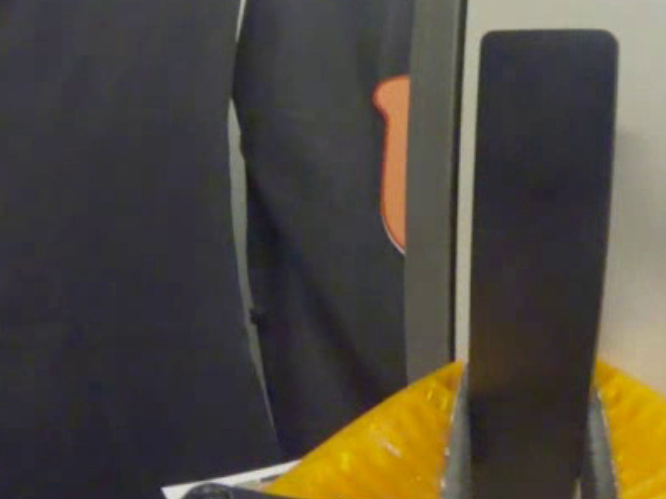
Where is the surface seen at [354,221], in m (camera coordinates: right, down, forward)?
(0.035, -0.052, 0.863)

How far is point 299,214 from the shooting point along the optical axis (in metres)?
0.94

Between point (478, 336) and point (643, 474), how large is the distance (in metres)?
0.05

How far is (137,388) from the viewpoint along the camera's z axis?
0.82 meters

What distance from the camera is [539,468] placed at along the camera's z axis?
116mm

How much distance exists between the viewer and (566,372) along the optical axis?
10.4 cm

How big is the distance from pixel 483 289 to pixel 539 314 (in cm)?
1.4

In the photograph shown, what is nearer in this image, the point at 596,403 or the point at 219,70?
the point at 596,403

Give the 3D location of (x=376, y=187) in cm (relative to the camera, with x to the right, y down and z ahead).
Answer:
(6.7, -10.9, 82.5)

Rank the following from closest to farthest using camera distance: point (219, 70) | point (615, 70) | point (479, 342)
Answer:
point (615, 70), point (479, 342), point (219, 70)

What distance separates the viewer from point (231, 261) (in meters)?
0.97

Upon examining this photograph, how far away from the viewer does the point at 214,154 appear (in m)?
0.89

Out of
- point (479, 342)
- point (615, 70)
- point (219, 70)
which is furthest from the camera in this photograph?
point (219, 70)

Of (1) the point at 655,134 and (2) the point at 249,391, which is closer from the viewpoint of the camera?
(1) the point at 655,134

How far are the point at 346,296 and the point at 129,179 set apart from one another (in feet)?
1.35

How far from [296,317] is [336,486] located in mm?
925

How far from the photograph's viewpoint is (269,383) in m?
1.12

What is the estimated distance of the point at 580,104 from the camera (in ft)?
0.29

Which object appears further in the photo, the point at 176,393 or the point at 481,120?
the point at 176,393

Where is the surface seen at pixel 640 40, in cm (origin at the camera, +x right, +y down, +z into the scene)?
(7.5, -5.9, 10.7)

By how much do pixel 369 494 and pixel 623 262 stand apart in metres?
0.09

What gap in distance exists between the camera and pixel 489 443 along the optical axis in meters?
0.12

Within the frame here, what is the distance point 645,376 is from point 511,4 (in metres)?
0.13
